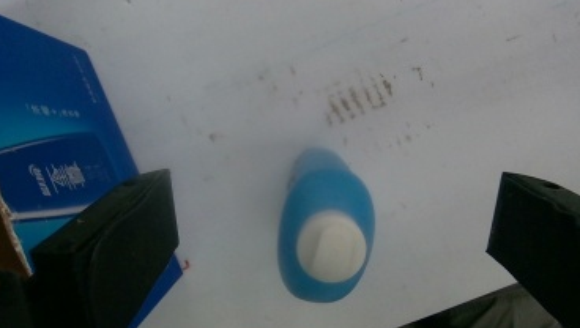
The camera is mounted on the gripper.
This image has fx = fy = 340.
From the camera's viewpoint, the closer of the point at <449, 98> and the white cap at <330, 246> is the white cap at <330, 246>.
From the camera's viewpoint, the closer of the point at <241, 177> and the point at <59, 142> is the point at <59, 142>.
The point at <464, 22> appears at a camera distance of 33cm.
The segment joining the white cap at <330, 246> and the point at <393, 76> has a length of 23cm.
